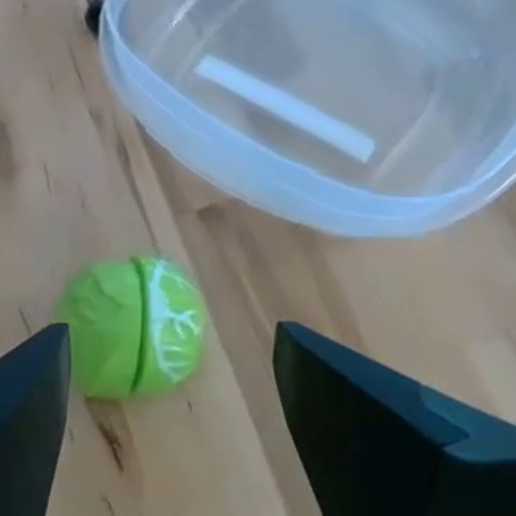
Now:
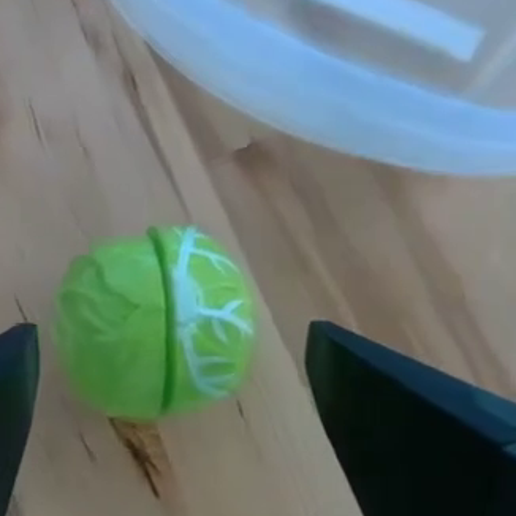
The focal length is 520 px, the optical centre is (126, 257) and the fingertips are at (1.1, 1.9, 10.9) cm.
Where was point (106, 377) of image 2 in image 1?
[94, 360]
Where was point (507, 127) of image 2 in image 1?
[388, 207]
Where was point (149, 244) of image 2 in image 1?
[132, 266]
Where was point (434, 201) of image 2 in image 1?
[341, 256]
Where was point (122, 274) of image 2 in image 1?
[113, 283]
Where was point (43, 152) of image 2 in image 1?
[50, 197]
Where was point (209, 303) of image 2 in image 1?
[173, 309]
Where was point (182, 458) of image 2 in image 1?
[140, 428]
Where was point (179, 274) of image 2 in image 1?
[153, 286]
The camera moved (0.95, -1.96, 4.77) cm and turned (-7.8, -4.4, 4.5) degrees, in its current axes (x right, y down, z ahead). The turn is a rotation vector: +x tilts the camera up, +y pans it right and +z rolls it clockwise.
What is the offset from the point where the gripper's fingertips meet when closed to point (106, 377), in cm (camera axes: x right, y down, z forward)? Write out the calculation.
Same point in image 1: (94, 360)
Lens distortion: small
Corrected for the turn = (94, 360) rotated by (7.8, 4.4, -4.5) degrees = (139, 288)
Disparity in y = 288 - 377 = -89 px
Pixels from centre = 288 - 257 = 31 px
Depth = (focal length * move down - pixels from centre * move ahead) / disparity = (520 * (-1.96) - 31 * 4.77) / (-89) = (-1019.2 - 147.87) / (-89) = -1167.07 / (-89) = 13.1 cm
Right of the camera = (x - centre x) * depth / focal length = (106 - 126) * 13.1 / 520 = -0.5 cm
Down from the camera = (y - centre y) * depth / focal length = (377 - 257) * 13.1 / 520 = 3.0 cm
Offset = (right, down, depth) - fingertips = (-0.5, 3.0, 13.1) - (1.1, 1.9, 10.9) = (-1.6, 1.1, 2.2) cm
If I closed now, would that point be between the fingertips? no
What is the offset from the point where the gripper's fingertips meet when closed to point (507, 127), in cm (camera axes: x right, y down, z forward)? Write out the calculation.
Same point in image 1: (388, 207)
Lens distortion: small
Corrected for the turn = (388, 207) rotated by (7.8, 4.4, -4.5) degrees = (440, 107)
Disparity in x = 440 - 507 = -67 px
Pixels from centre = 440 - 126 = 314 px
Depth = (focal length * move right - pixels from centre * move ahead) / disparity = (520 * 0.95 - 314 * 4.77) / (-67) = (494 - 1497.78) / (-67) = -1003.78 / (-67) = 15.0 cm
Right of the camera = (x - centre x) * depth / focal length = (507 - 126) * 15.0 / 520 = 11.0 cm
Down from the camera = (y - centre y) * depth / focal length = (127 - 257) * 15.0 / 520 = -3.8 cm
Offset = (right, down, depth) - fingertips = (11.0, -3.8, 15.0) - (1.1, 1.9, 10.9) = (9.9, -5.7, 4.1) cm
If I closed now, would that point be between the fingertips? no
